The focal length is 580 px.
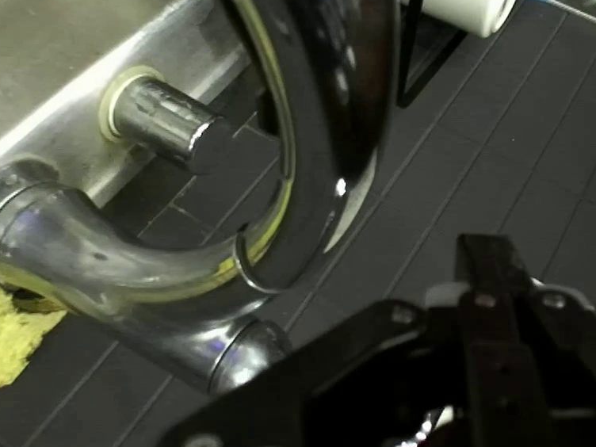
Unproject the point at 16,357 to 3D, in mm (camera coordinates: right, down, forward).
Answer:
(-169, 81, 386)

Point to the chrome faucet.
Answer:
[143,273]

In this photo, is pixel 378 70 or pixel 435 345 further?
pixel 378 70

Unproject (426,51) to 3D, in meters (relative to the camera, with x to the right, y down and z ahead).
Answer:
(0.124, -0.166, 0.547)

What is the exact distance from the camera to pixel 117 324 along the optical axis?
28.8cm

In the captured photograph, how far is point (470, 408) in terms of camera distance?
84 millimetres

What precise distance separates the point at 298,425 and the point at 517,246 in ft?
1.320

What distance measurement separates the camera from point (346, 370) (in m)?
0.101

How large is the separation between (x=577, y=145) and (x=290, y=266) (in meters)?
0.387

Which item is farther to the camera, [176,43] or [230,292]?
[176,43]

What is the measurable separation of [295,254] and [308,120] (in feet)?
0.228

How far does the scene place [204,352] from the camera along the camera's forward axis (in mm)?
277

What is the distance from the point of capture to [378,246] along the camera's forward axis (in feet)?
1.517

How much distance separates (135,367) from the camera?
0.427 m

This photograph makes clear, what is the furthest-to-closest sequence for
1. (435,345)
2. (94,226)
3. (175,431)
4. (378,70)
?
1. (94,226)
2. (378,70)
3. (435,345)
4. (175,431)

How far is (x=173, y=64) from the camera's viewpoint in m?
0.416

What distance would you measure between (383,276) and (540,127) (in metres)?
0.210

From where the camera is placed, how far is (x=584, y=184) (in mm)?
474
